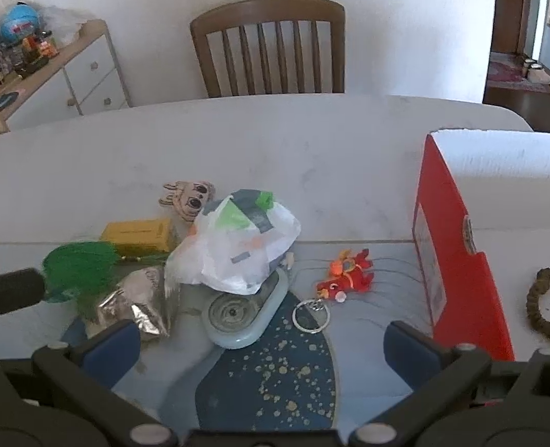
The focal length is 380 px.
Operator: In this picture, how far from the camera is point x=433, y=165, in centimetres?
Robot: 26.6
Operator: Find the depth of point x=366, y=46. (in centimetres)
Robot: 112.0
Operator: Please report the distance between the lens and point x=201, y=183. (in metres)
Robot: 0.394
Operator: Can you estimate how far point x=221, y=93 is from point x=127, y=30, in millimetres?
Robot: 409
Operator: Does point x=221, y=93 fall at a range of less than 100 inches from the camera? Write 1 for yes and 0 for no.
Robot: 1
